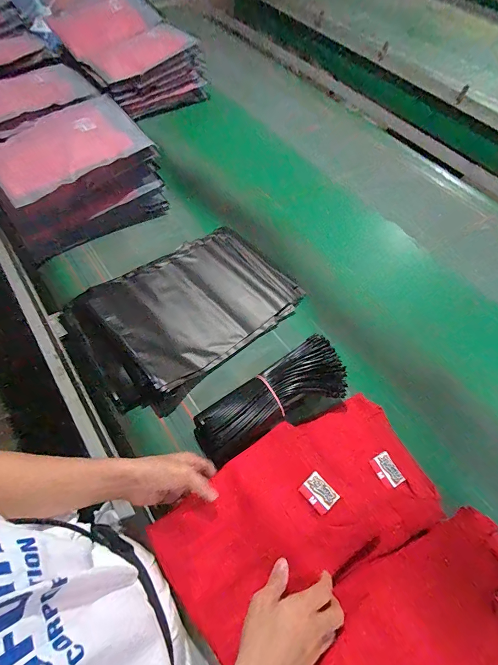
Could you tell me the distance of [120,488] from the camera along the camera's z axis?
43.4cm

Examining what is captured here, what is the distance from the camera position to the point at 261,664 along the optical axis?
34.6 cm

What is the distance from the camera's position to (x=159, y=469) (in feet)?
1.457

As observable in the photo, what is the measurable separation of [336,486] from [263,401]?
17.4cm

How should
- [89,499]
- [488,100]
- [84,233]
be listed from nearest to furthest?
[89,499], [84,233], [488,100]

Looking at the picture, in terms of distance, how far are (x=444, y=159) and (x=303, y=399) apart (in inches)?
33.39

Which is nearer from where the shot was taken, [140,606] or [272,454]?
[140,606]

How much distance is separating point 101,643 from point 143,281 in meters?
0.621

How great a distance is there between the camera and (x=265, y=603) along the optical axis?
0.386 m

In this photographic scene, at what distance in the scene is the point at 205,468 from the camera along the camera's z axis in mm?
516

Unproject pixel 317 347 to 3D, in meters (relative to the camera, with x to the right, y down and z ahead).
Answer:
(0.123, 0.026, 0.600)

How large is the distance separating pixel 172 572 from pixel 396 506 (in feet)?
1.127

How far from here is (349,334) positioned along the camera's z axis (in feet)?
2.951

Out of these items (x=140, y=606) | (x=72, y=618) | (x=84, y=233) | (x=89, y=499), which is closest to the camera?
(x=72, y=618)

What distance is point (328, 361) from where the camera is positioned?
58.6 centimetres

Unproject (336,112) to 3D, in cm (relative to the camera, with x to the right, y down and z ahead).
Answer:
(25.5, -64.2, 98.2)

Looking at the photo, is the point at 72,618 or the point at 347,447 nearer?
the point at 72,618

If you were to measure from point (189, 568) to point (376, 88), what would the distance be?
4.592ft

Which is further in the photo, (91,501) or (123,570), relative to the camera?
(91,501)

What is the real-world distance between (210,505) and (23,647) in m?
0.294

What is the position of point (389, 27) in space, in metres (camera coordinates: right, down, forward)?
(0.421, -0.910, 1.002)

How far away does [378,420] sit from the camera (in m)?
0.591

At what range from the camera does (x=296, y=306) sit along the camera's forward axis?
768 millimetres
